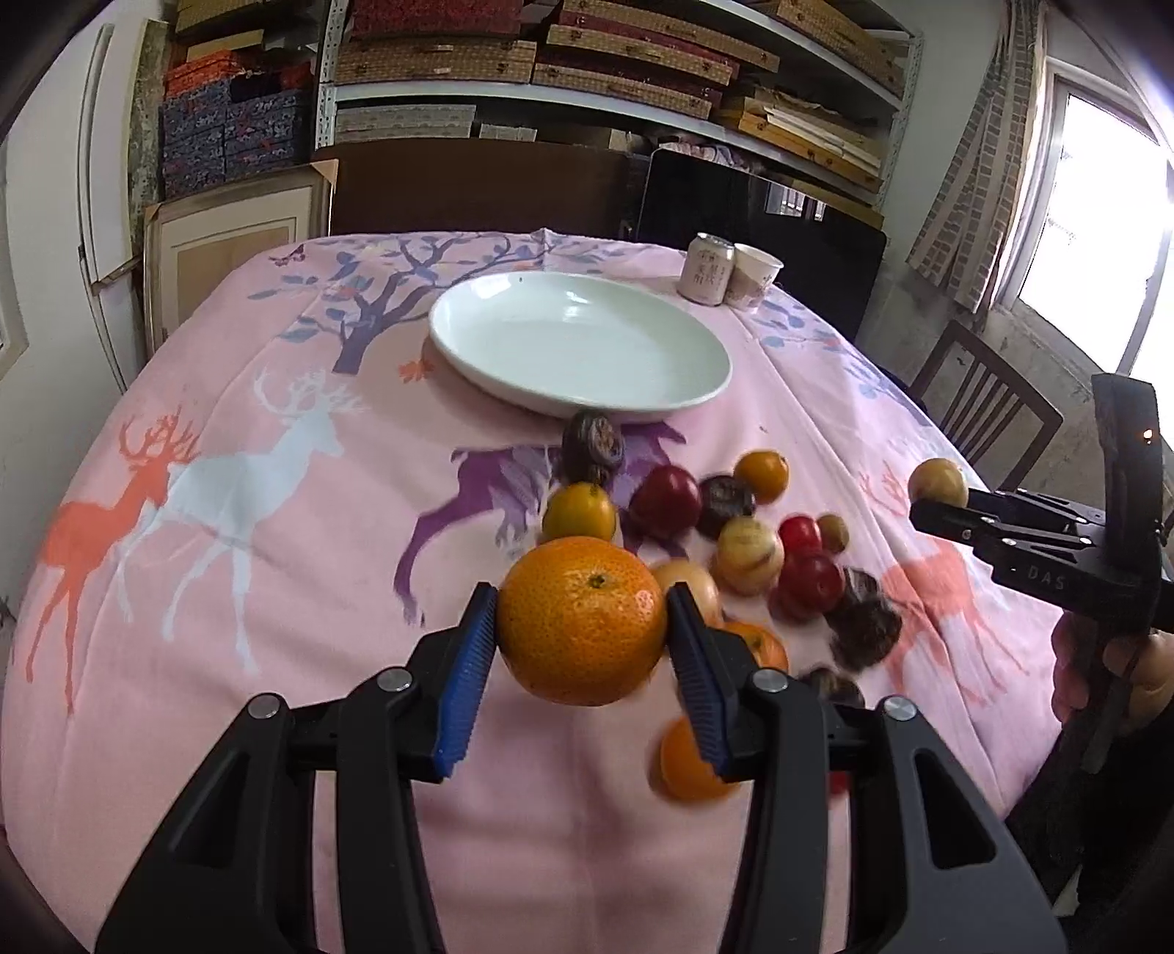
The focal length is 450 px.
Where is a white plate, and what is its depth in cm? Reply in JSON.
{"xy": [552, 343], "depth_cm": 39.3}
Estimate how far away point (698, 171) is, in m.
1.03
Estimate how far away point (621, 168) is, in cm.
106.7
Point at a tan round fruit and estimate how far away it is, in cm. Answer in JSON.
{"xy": [748, 558], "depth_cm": 22.0}
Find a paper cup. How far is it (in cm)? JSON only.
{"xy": [756, 269], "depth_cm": 52.6}
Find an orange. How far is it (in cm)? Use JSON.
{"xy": [580, 607], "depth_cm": 10.0}
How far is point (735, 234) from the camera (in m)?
1.17
